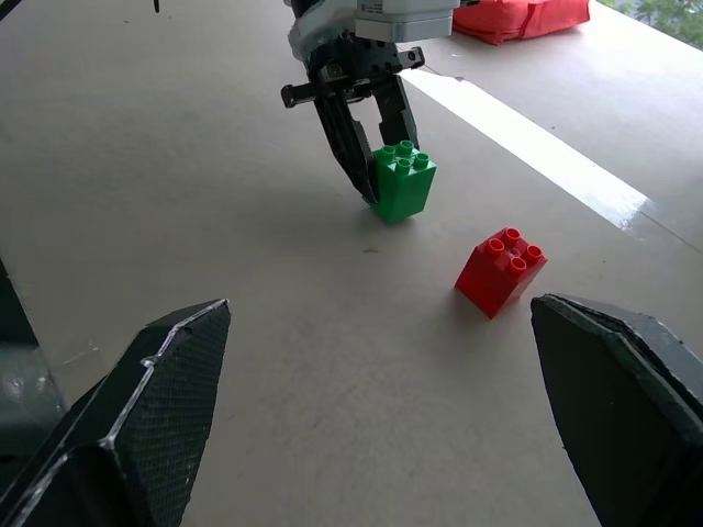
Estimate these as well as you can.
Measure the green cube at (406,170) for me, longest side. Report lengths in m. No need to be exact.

0.05 m

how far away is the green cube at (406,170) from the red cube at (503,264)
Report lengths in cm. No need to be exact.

8 cm

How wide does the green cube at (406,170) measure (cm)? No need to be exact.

3 cm

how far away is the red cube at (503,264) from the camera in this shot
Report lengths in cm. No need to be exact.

23 cm

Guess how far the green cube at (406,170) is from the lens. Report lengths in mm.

260 mm

